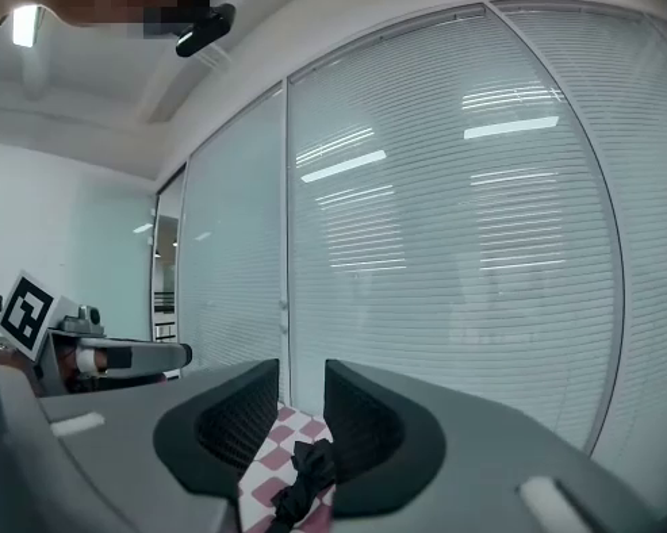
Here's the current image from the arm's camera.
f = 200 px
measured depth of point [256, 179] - 1.051 metres
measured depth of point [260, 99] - 1.116 metres
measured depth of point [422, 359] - 0.612 metres
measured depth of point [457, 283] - 0.582 metres
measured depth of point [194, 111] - 1.661 metres
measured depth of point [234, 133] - 1.208 metres
